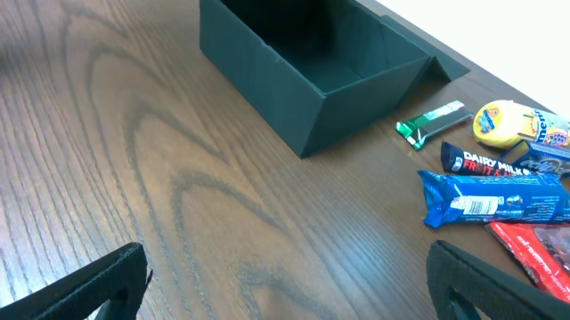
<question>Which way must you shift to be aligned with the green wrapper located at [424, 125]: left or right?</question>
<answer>right</answer>
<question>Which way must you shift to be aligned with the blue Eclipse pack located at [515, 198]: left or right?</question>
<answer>right</answer>
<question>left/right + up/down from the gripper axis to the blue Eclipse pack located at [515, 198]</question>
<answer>right by 21.4 centimeters / down by 7.2 centimeters</answer>
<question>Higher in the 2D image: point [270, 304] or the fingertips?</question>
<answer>the fingertips</answer>
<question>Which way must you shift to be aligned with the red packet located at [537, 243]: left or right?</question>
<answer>right</answer>
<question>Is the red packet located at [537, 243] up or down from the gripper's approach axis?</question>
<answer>down</answer>
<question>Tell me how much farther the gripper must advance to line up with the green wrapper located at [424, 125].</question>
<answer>25.4 centimeters</answer>
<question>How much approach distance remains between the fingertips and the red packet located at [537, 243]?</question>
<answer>12.8 centimeters</answer>
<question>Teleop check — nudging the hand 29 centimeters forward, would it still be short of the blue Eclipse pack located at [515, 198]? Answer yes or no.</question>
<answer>no</answer>
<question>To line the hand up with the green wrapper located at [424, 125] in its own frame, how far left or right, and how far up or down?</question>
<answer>right by 16.5 centimeters / down by 3.4 centimeters</answer>
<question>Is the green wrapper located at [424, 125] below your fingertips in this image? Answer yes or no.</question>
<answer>no</answer>
